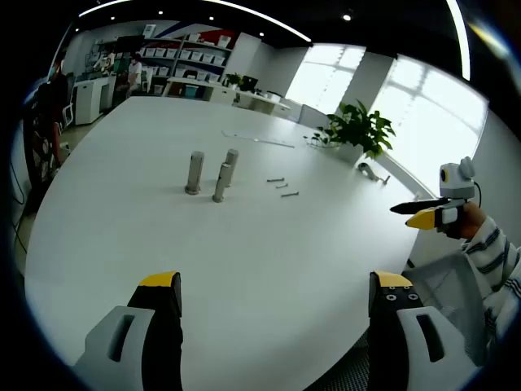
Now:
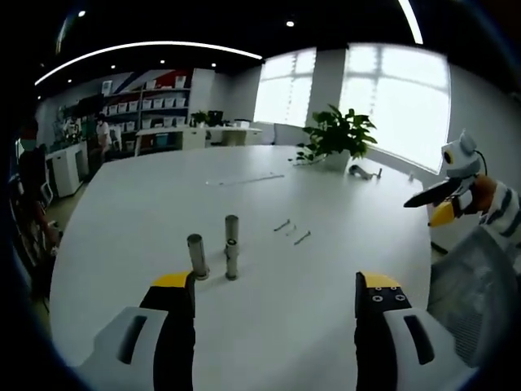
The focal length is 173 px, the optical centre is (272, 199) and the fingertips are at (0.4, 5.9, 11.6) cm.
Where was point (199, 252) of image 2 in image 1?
[197, 171]
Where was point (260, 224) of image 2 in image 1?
[257, 173]
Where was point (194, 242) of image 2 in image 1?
[195, 159]
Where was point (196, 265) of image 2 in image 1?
[190, 181]
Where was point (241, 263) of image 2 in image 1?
[228, 193]
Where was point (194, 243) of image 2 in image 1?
[195, 159]
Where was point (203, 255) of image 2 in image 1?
[199, 176]
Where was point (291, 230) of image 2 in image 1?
[282, 185]
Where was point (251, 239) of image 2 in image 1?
[244, 179]
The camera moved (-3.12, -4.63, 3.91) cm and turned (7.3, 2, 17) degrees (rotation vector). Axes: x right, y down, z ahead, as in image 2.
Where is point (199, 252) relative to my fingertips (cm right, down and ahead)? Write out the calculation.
Same point in image 1: (197, 171)
Lens distortion: too large to triangulate
Estimated depth ≈ 18.7 cm
Right of the camera ≈ -8.6 cm
Down from the camera ≈ 6.3 cm
Offset = (right, down, depth) − fingertips = (-8.6, 6.3, 18.7) − (0.4, 5.9, 11.6) = (-9.0, 0.4, 7.1) cm
Between the fingers? no
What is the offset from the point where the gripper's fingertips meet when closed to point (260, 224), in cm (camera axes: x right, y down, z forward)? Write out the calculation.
Same point in image 1: (257, 173)
Lens distortion: small
With the camera's turn undone = (257, 173) rotated by (-7.3, -2, -17) degrees = (247, 201)
Disparity in y = 201 − 224 = -23 px
Pixels from centre = 201 − 199 = 2 px
Depth = (focal length × move down − pixels from centre × move ahead) ÷ disparity = (173 × (-4.63) − 2 × 3.91) ÷ (-23) = (-800.99 − 7.82) ÷ (-23) = -808.81 ÷ (-23) = 35.2 cm
Right of the camera = (x − centre x) × depth ÷ focal length = (260 − 272) × 35.2 ÷ 173 = -2.4 cm
Down from the camera = (y − centre y) × depth ÷ focal length = (224 − 199) × 35.2 ÷ 173 = 5.1 cm
Offset = (right, down, depth) − fingertips = (-2.4, 5.1, 35.2) − (0.4, 5.9, 11.6) = (-2.8, -0.8, 23.6) cm
Between the fingers? no
